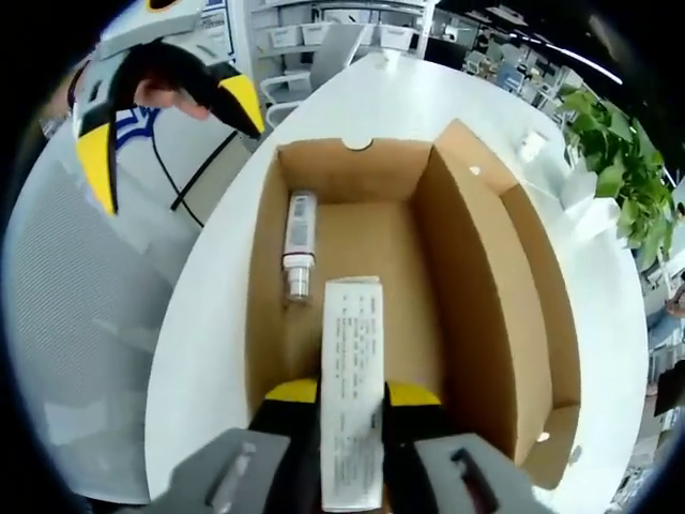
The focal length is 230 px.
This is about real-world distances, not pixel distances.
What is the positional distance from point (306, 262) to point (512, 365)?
178mm

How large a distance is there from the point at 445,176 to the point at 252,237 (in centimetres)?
21.3

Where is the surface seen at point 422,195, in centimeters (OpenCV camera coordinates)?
(7.7, -8.9, 23.0)

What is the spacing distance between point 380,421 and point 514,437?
0.102 m

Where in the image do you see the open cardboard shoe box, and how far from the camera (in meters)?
[487, 280], 0.140 meters

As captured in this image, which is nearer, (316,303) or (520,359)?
(520,359)

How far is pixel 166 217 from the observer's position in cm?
20.8

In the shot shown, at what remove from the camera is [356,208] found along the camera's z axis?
0.256 metres

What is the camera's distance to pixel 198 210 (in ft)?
4.017

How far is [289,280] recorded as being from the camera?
193 mm

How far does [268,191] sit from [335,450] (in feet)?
0.573

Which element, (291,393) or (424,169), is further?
(424,169)

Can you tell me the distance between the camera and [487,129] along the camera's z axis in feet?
1.332

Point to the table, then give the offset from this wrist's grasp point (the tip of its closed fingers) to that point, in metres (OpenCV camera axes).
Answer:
[214,311], offset (-0.154, -0.019, 0.074)

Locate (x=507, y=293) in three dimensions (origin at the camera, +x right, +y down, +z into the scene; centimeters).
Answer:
(11.1, 1.3, 13.4)

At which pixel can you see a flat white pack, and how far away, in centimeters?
(351,390), 8.7 centimeters

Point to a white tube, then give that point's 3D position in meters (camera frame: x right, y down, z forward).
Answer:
(299, 244), at (-0.048, -0.028, 0.200)

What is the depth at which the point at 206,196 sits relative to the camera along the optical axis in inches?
50.13

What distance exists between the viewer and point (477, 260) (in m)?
0.149

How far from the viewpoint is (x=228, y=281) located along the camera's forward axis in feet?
0.708

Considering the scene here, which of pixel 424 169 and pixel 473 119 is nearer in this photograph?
pixel 424 169
